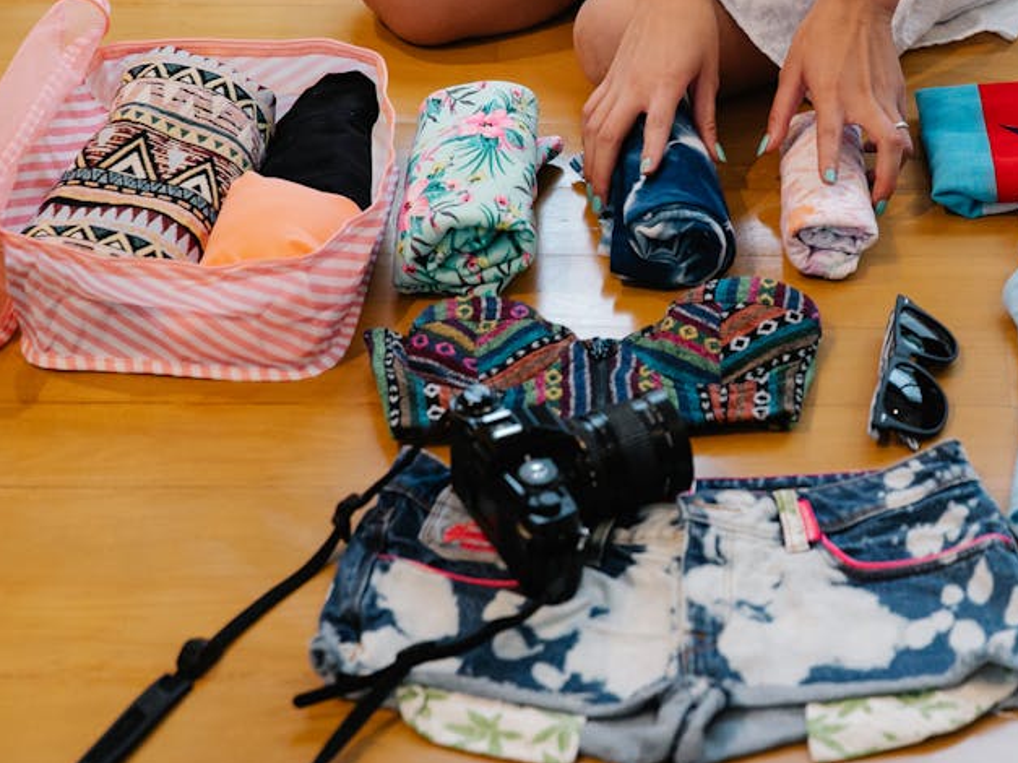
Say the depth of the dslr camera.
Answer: ~159 cm
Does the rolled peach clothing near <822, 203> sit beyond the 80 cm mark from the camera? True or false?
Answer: true
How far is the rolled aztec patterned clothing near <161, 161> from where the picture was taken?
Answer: ~184 cm
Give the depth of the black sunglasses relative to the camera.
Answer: ~175 cm
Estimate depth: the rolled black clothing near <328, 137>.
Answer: ~190 cm
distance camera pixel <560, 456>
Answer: ~161 cm
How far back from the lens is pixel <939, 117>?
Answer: ~195 cm
